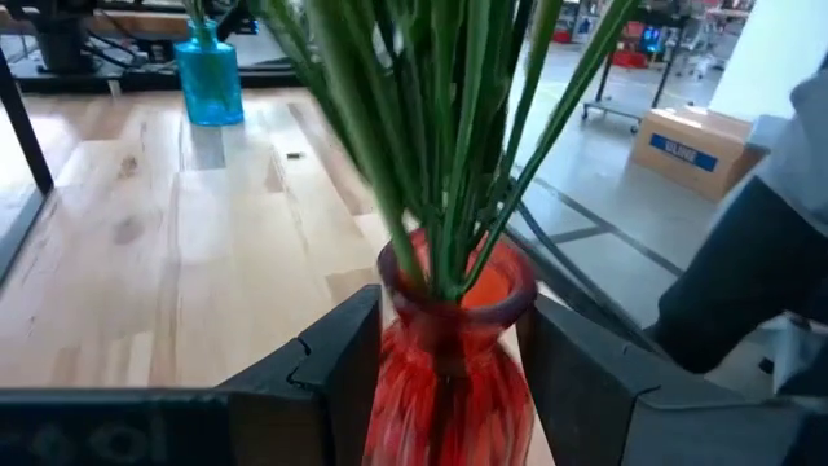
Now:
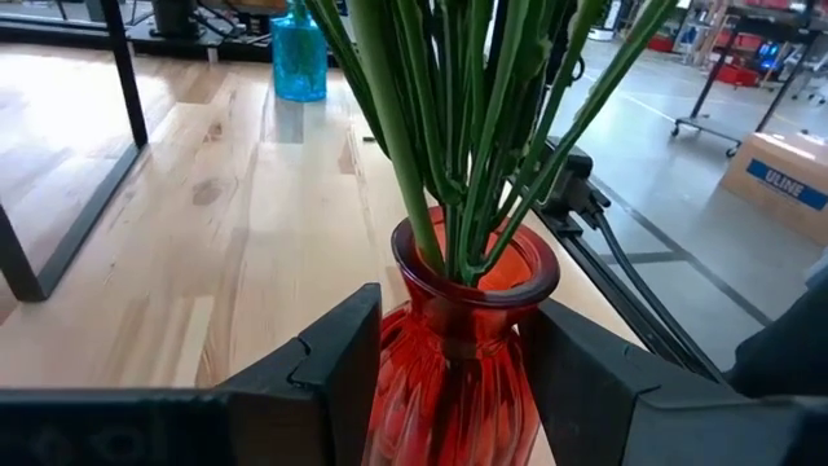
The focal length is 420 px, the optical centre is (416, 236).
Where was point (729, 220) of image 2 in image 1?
[641, 190]
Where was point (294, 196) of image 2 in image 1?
[223, 221]
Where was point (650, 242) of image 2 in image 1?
[576, 220]
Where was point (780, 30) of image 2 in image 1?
[657, 17]
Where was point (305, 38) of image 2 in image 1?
[215, 62]
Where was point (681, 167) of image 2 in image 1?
[594, 147]
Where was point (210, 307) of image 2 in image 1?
[150, 342]
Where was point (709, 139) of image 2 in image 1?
[614, 118]
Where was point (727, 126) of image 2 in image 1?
[627, 105]
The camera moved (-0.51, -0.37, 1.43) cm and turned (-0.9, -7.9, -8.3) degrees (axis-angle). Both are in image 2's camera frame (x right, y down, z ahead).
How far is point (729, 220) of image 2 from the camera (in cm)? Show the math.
In image 1: (641, 190)
Lens distortion: small
Corrected for the turn = (641, 190) rotated by (0.9, 7.9, 8.3) degrees = (728, 219)
Shift in x = 728 - 729 = -1 px, too small to triangulate
Depth by eye ≈ 236.0 cm
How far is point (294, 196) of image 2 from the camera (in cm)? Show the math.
In image 1: (223, 221)
Lens distortion: small
Corrected for the turn = (223, 221) rotated by (0.9, 7.9, 8.3) degrees = (293, 193)
Shift in y = 193 - 196 = -3 px, too small to triangulate
Depth by eye ≈ 31.1 cm
